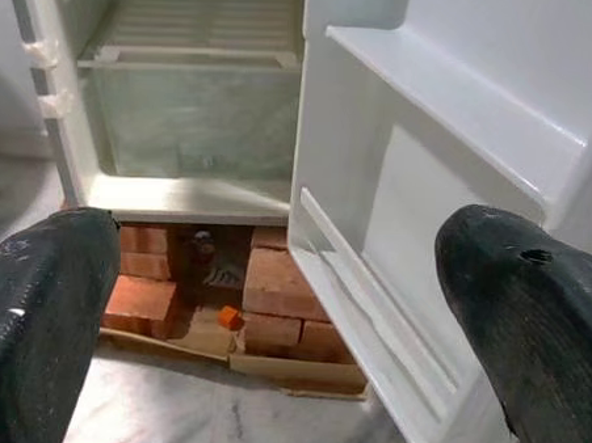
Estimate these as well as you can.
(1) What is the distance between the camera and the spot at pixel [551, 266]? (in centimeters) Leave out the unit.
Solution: 7.6
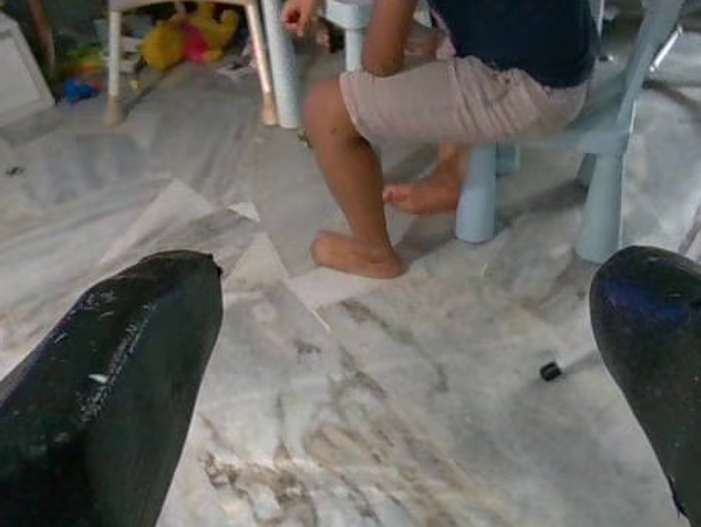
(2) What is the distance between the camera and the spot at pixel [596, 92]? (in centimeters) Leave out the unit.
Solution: 113.7
